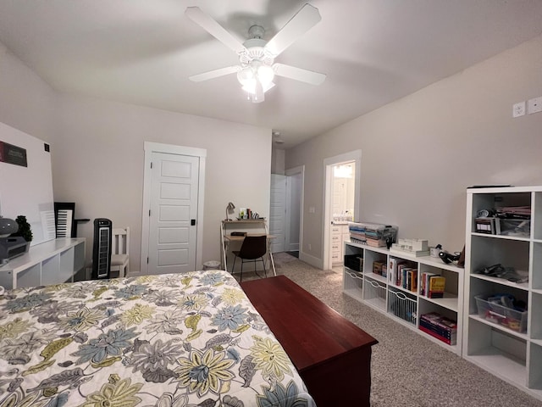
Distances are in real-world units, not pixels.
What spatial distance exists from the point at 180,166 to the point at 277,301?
2.67 meters

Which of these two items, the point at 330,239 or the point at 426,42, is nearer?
the point at 426,42

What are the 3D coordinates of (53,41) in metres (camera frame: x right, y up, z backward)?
(-1.87, 1.39, -1.89)

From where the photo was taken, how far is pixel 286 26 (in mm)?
1282

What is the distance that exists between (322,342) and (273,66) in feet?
6.17

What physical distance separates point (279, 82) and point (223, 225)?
2319 mm

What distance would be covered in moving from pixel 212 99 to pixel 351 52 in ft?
5.74

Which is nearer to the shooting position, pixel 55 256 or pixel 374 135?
pixel 55 256

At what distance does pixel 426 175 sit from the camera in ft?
8.11

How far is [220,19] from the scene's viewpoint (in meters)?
1.63

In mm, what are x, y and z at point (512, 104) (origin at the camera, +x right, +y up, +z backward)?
(2025, 826, -1838)

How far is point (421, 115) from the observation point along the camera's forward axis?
8.24 feet

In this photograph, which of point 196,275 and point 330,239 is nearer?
point 196,275

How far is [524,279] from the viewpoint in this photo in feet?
5.32

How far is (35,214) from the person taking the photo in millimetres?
2207

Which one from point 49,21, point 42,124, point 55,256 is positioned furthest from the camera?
point 42,124

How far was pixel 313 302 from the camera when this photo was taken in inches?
61.7

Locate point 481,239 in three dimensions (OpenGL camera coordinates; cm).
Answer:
(176, -30, -183)

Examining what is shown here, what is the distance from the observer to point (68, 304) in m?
1.20

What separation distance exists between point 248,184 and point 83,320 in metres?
3.01

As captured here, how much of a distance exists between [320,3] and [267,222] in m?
3.02

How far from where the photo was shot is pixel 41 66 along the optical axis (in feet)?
7.39

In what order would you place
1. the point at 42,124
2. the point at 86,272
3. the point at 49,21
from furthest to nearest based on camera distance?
the point at 86,272 > the point at 42,124 > the point at 49,21
